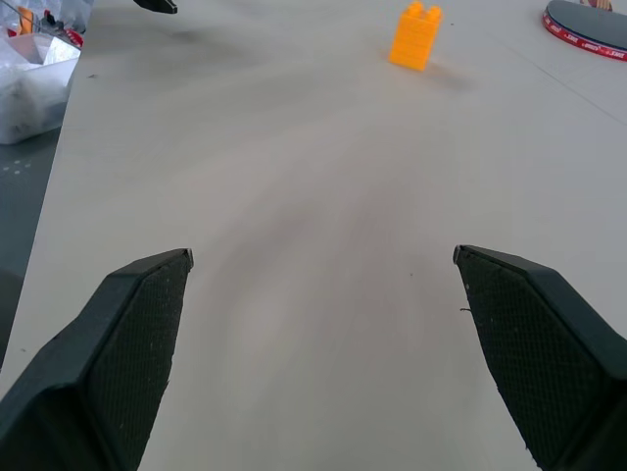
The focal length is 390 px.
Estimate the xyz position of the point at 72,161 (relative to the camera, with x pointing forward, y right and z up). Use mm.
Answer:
(198, -122, 38)

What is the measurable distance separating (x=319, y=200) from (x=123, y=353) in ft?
0.47

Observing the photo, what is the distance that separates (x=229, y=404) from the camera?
114 millimetres

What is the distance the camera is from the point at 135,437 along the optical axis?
0.07 m

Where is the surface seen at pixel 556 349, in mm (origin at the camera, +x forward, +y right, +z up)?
(65, 42, -19)

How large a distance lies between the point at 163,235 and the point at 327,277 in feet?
0.25

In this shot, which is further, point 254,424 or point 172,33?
point 172,33

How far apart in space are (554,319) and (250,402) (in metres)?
0.09

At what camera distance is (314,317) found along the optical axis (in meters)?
0.15

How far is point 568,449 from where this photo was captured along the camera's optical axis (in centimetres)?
6.2

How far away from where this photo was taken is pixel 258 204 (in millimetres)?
191

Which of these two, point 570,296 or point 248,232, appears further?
point 248,232

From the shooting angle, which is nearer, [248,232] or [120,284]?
[120,284]

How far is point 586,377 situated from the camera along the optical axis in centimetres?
5.9

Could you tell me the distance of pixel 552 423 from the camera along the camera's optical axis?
2.58 inches

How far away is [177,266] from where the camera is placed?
0.09 meters

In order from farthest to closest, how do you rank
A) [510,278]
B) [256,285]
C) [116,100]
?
[116,100] → [256,285] → [510,278]

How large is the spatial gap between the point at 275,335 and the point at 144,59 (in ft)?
0.79

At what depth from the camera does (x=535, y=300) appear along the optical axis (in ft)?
0.23

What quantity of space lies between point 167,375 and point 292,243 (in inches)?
3.88

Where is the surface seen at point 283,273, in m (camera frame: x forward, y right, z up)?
(0.162, -0.010, -0.016)

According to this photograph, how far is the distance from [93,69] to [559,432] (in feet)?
1.02

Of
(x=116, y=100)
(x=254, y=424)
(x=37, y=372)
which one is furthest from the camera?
(x=116, y=100)
